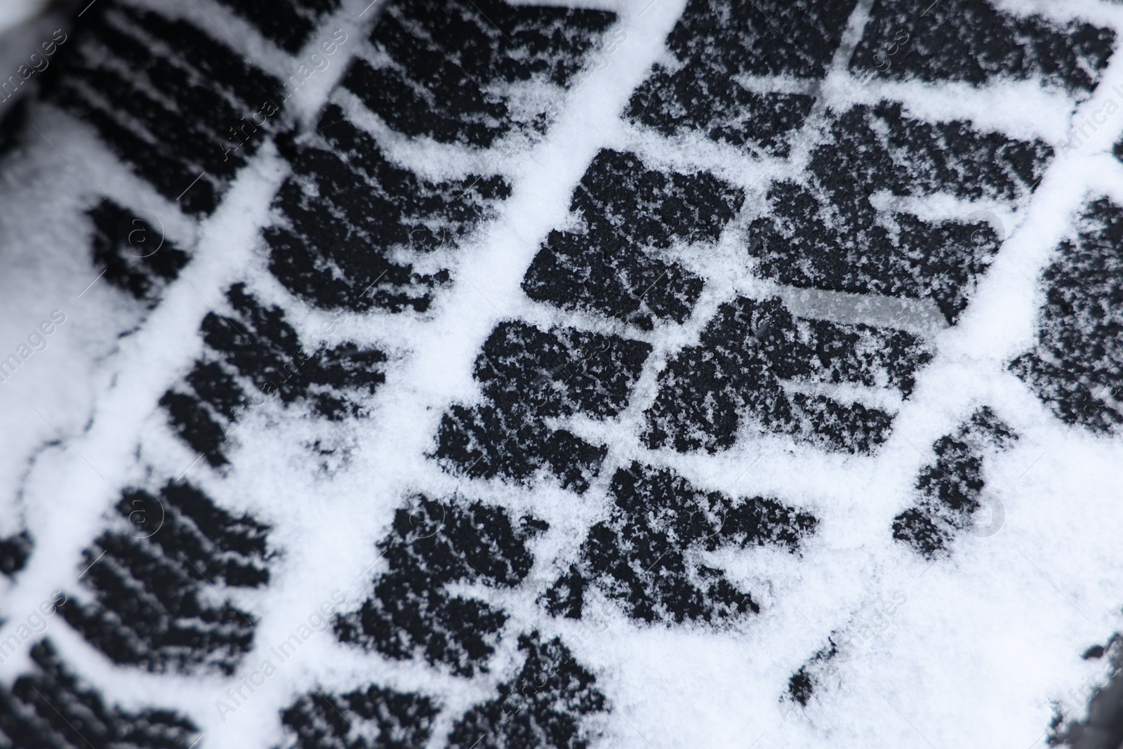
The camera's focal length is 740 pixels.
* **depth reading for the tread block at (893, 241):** 4 inches.
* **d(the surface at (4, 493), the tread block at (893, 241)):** 4 inches.
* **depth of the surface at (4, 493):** 3 inches.
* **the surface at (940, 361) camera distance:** 4 inches.
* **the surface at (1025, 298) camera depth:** 4 inches.
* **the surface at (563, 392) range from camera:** 4 inches.
